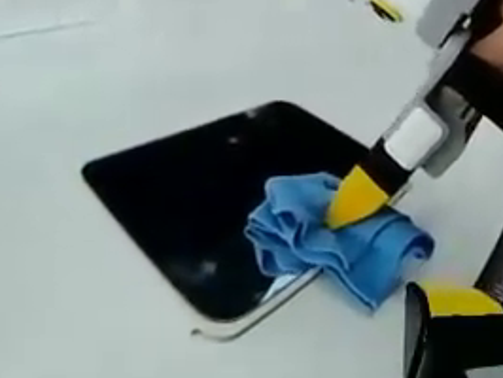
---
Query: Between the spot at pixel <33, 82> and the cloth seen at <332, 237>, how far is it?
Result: 0.338 m.
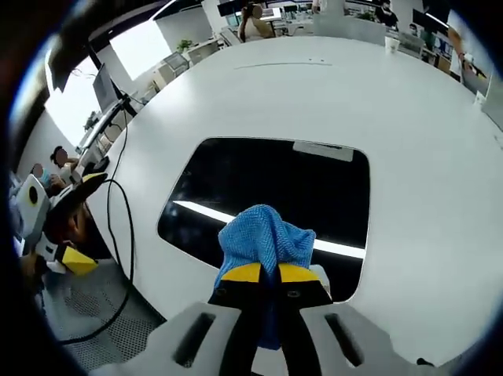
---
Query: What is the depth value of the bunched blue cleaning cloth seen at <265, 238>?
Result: 0.108 m.
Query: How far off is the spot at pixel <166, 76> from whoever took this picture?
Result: 2.808 m.
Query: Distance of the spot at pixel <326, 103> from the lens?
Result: 0.225 m.
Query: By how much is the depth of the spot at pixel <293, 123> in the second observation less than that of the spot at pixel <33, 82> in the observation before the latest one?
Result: 0.155 m.
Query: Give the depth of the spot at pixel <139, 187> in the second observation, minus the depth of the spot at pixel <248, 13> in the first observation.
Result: -0.454 m.
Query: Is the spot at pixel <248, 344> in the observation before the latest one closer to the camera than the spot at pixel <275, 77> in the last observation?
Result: Yes.
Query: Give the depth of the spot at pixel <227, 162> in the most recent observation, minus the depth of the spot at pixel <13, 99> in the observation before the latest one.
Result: -0.135 m.
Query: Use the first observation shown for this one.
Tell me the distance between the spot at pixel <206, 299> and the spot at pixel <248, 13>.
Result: 0.610 m.
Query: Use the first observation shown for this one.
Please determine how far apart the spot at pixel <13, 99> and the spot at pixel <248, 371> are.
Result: 0.325 m.
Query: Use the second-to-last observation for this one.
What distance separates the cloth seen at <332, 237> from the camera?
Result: 0.237 m.
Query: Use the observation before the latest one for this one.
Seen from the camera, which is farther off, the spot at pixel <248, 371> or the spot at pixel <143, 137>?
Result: The spot at pixel <143, 137>.
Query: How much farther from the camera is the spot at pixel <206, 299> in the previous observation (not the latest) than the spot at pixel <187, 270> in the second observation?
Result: 0.065 m.
